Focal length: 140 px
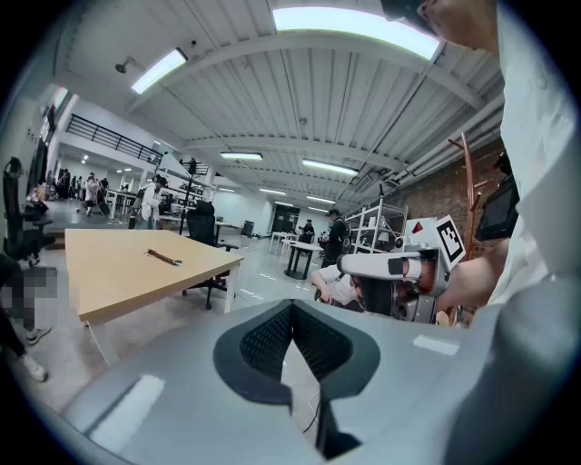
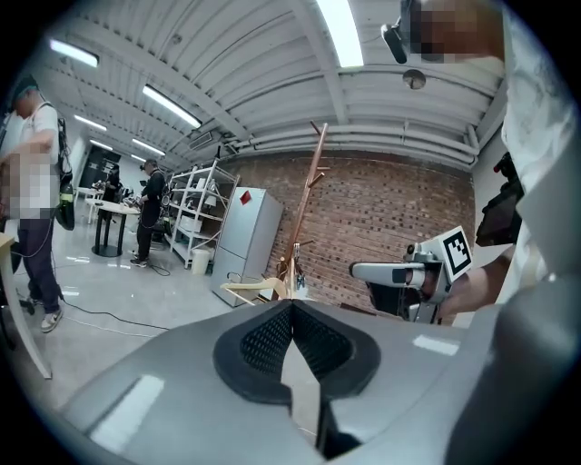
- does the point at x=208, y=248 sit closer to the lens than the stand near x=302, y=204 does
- No
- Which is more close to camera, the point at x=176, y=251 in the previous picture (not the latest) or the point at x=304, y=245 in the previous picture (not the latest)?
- The point at x=176, y=251 in the previous picture (not the latest)
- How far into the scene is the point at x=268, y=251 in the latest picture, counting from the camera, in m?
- 1.98 m
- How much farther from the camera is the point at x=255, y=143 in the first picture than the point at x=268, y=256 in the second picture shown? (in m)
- 0.75 m
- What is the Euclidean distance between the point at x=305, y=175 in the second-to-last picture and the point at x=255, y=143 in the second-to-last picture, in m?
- 2.20 m
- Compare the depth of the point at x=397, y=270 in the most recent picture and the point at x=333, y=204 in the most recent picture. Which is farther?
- The point at x=333, y=204 in the most recent picture
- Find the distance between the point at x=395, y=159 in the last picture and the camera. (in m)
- 1.47 m
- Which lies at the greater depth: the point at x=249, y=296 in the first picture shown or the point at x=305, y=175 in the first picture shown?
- The point at x=305, y=175 in the first picture shown
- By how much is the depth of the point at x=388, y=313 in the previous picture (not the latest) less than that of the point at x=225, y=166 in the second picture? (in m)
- 3.00 m
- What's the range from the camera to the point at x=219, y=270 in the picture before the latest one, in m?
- 0.78 m
